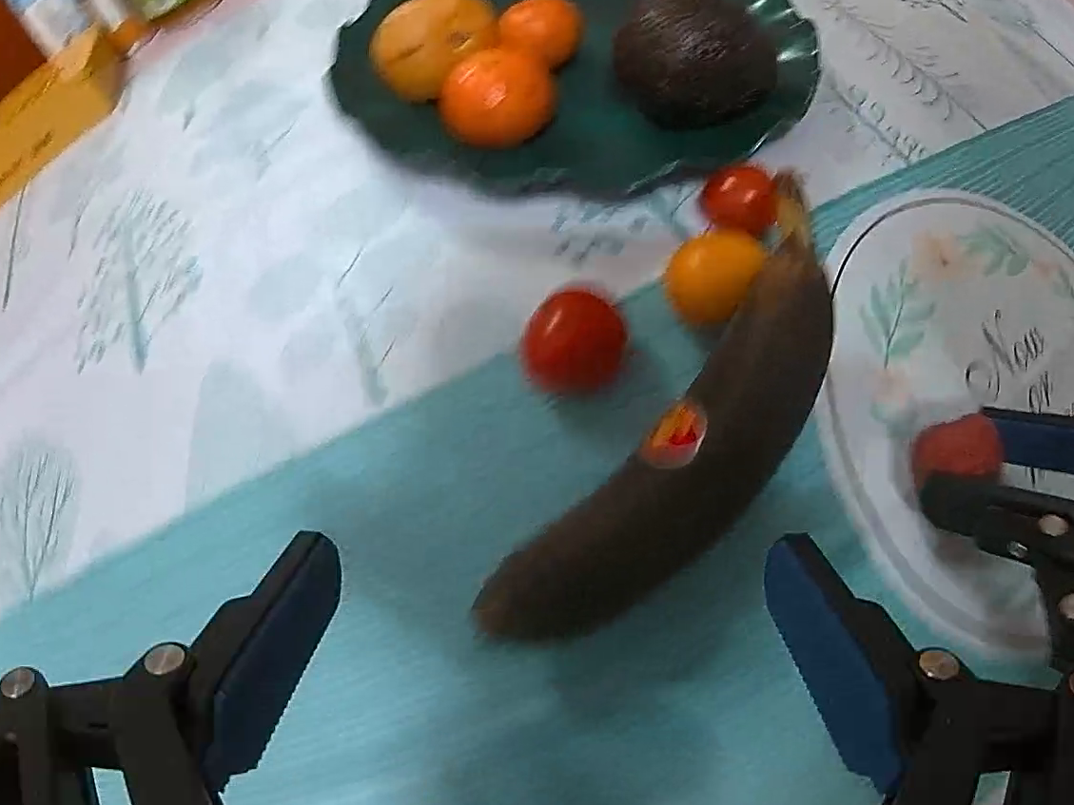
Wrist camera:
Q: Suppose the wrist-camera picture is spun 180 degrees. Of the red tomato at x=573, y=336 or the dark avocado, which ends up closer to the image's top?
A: the red tomato
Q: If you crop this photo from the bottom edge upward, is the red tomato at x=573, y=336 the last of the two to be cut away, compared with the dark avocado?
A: no
